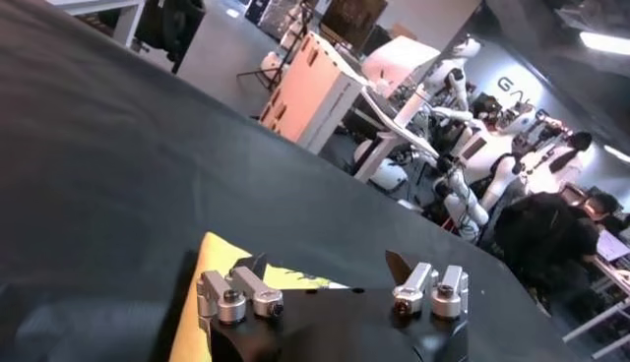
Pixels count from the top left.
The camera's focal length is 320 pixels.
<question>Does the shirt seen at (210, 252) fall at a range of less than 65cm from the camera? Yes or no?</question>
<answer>yes</answer>
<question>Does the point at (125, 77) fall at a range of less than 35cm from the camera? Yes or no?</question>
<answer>no</answer>
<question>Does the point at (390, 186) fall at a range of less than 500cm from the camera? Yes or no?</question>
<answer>yes</answer>
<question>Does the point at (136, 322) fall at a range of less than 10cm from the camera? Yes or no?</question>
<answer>no</answer>
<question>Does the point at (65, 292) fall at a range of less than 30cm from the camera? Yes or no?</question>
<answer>yes</answer>
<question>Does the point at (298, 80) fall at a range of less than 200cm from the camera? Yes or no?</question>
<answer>yes</answer>
